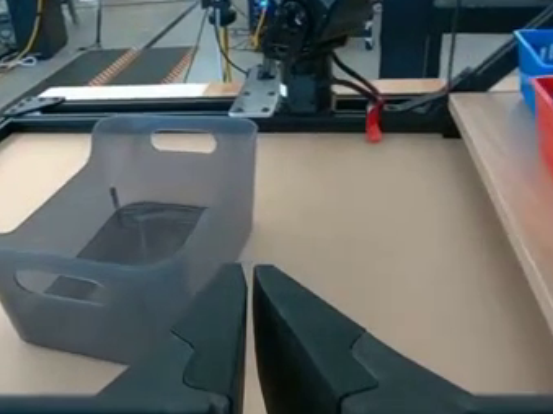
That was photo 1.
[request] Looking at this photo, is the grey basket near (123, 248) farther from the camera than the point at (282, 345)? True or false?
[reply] true
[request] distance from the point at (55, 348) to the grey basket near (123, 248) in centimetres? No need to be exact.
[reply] 11
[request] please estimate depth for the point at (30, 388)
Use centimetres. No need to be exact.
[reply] 29
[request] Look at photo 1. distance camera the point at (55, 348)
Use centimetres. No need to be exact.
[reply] 31
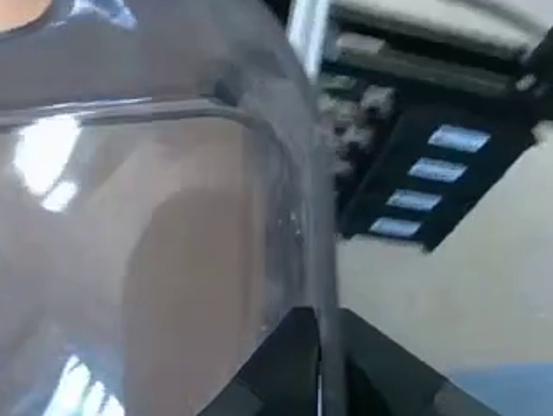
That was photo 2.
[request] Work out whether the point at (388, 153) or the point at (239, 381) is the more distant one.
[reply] point at (388, 153)
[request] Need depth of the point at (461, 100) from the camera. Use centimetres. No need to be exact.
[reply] 47
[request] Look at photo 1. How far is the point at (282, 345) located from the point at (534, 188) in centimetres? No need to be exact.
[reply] 35
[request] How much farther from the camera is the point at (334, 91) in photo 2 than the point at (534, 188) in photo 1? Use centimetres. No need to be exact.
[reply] 9
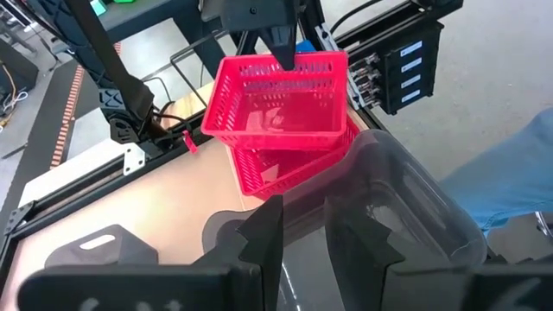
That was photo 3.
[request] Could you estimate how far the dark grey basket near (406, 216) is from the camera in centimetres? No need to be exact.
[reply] 29
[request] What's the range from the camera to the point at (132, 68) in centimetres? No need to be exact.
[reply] 270
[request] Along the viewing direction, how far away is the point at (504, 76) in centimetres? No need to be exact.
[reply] 141
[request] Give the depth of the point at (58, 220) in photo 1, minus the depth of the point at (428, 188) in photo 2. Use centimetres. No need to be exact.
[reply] -17
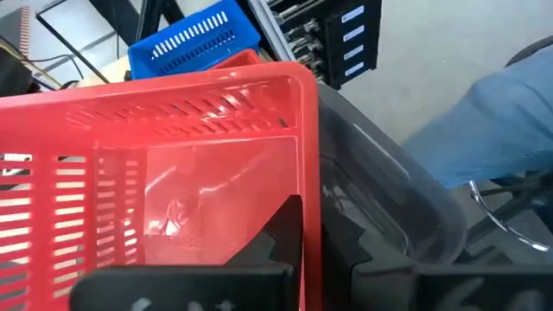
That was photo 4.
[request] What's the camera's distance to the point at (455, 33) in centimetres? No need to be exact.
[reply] 151
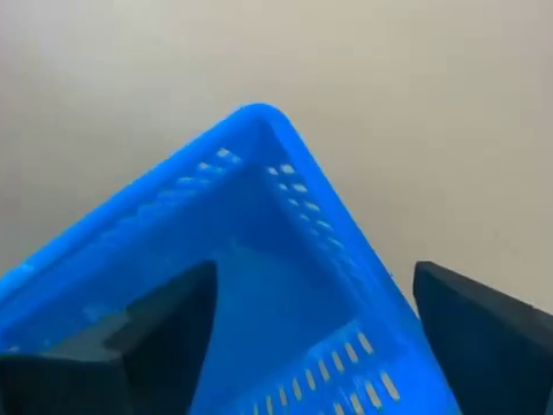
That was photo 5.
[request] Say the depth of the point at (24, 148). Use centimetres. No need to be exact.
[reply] 15
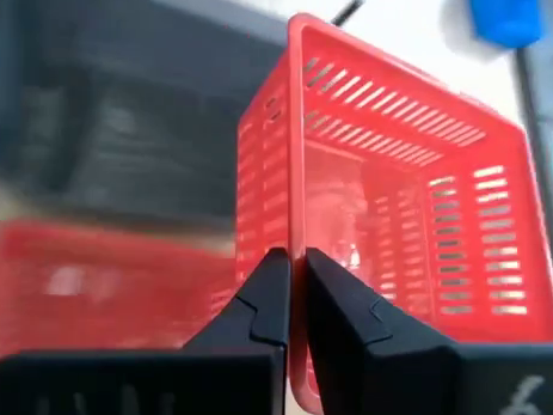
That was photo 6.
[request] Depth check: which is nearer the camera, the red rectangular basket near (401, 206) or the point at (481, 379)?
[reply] point at (481, 379)
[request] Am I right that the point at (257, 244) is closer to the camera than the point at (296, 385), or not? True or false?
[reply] false
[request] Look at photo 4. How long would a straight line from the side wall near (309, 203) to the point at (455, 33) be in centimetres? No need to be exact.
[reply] 185
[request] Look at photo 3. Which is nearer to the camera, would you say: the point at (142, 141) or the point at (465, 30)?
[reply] point at (142, 141)
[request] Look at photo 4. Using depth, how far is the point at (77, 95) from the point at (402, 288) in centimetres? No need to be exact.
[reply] 12
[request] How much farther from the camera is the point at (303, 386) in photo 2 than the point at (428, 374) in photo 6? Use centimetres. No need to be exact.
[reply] 3
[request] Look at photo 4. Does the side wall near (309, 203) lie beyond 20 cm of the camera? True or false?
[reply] false
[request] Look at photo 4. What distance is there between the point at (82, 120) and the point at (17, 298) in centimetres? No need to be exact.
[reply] 12
